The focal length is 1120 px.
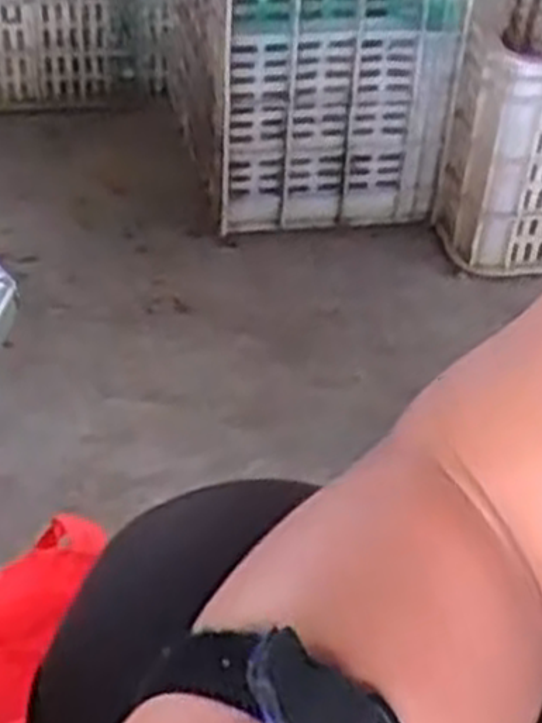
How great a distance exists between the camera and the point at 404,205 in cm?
138.2

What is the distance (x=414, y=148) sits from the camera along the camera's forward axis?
4.366ft

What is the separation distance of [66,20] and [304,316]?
541 mm

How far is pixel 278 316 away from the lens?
1248mm

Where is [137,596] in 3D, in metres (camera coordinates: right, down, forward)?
(-0.049, 0.087, 0.420)

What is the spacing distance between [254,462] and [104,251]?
38.3 centimetres

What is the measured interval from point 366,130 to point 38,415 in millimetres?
514

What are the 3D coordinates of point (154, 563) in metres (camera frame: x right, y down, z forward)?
(-0.043, 0.074, 0.415)

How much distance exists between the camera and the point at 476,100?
1253 millimetres

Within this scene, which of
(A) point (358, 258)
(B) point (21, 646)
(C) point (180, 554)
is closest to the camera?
(C) point (180, 554)

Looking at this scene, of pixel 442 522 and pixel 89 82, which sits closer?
pixel 442 522

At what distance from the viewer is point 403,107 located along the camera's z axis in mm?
1304

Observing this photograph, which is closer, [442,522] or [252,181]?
[442,522]

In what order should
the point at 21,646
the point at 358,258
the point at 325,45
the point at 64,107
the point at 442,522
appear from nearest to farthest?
the point at 442,522, the point at 21,646, the point at 325,45, the point at 358,258, the point at 64,107

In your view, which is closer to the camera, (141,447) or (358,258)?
(141,447)

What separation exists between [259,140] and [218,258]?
0.145 metres

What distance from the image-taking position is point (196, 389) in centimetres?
111.7

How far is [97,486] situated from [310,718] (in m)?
0.789

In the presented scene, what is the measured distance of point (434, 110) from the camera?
1301 mm

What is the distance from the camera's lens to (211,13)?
1249mm

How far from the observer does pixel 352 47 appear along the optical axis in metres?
1.241

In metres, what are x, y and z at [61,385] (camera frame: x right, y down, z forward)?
(-0.206, 0.024, 1.120)

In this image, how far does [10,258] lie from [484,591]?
3.590ft
